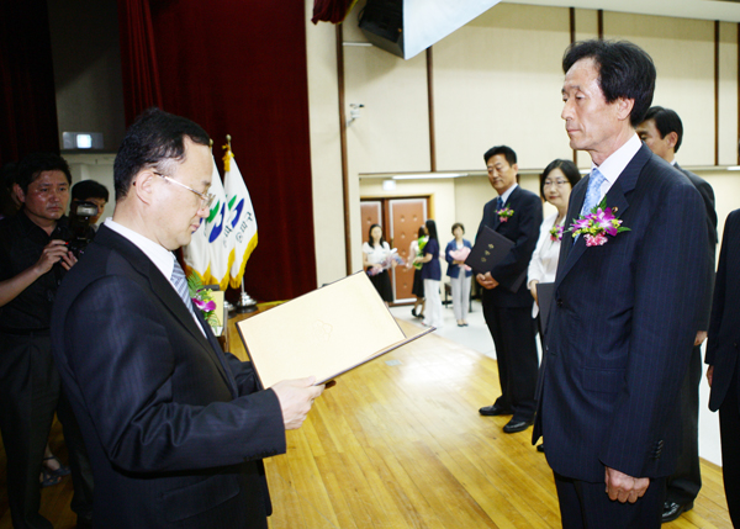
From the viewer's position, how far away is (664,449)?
1075 mm

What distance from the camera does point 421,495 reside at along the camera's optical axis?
2166 mm

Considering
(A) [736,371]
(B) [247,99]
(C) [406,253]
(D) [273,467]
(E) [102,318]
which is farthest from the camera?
(C) [406,253]

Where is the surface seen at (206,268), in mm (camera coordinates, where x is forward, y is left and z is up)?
(4742, 1667, -38)

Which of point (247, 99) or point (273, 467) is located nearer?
point (273, 467)

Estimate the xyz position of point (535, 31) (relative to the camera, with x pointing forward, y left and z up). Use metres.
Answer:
(6.51, -2.32, 3.26)

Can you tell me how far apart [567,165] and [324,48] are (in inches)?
165

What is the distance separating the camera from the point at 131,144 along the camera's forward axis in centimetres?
95

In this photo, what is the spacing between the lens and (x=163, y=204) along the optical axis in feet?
3.16

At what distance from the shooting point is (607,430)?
43.9 inches

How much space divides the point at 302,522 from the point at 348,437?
2.76 feet

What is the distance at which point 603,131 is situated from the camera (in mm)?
1155

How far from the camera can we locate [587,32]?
21.9 ft

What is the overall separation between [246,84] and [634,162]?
5356mm

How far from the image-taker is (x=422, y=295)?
7441 mm

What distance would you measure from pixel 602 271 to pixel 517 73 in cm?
618

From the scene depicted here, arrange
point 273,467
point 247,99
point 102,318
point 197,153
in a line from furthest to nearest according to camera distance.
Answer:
1. point 247,99
2. point 273,467
3. point 197,153
4. point 102,318

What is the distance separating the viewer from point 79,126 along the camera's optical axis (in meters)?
4.53

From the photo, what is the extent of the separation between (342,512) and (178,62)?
5203 mm

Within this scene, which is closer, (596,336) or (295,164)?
(596,336)

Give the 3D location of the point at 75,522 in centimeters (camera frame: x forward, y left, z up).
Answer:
(207, 131, -115)

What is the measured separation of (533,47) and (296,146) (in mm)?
3630

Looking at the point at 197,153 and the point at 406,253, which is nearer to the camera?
the point at 197,153
